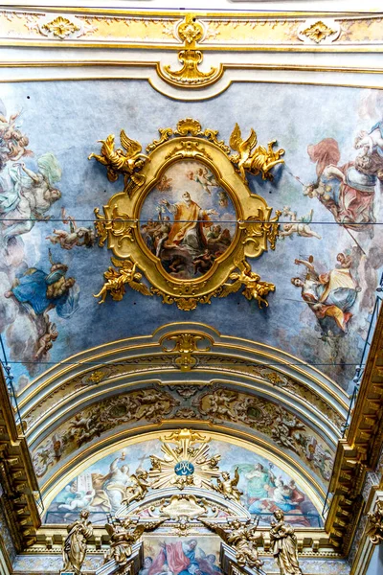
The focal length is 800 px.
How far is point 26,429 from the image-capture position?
14992 millimetres

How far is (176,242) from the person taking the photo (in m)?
15.8

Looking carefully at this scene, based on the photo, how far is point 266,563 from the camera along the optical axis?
1412cm

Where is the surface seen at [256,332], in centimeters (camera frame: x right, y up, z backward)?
(131, -91, -1619)

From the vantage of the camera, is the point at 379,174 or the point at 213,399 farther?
the point at 213,399

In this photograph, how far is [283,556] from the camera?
12.7m

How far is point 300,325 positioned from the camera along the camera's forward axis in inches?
611

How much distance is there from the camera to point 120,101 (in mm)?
14383

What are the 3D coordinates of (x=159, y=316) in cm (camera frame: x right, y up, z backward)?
(-66, -60, -1634)

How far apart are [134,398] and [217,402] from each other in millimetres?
1789

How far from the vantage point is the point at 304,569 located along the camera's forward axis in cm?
1406

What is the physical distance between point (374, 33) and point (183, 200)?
4653 millimetres

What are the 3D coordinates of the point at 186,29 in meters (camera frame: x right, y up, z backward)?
(-0.09, 4.59, -14.16)

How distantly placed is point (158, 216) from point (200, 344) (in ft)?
9.71

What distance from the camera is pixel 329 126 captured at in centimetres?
1417

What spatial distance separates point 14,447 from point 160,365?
13.7ft

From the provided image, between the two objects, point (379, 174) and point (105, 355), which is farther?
point (105, 355)

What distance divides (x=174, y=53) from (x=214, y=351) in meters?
6.09

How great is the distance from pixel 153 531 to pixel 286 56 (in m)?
8.79

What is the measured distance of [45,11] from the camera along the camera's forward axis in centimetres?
1377
